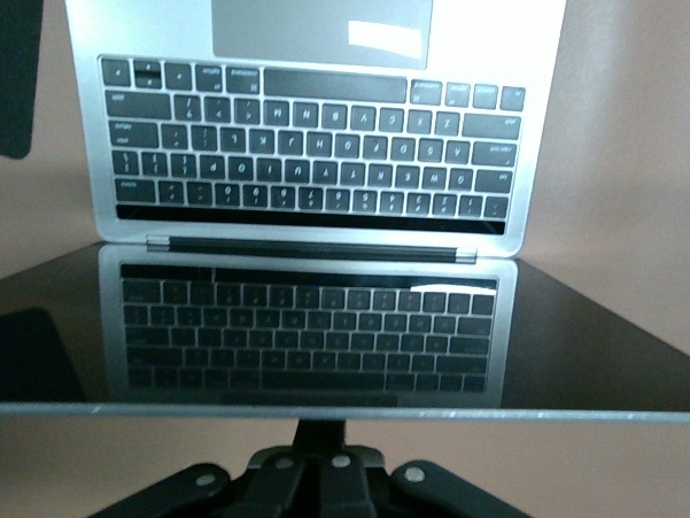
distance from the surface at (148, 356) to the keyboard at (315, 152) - 18.3 cm
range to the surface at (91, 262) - 26.7 cm
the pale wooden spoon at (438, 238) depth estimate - not in this picture
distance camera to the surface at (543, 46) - 28.3 cm
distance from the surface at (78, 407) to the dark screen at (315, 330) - 8.9 cm
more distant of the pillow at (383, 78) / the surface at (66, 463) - can't see any pillow
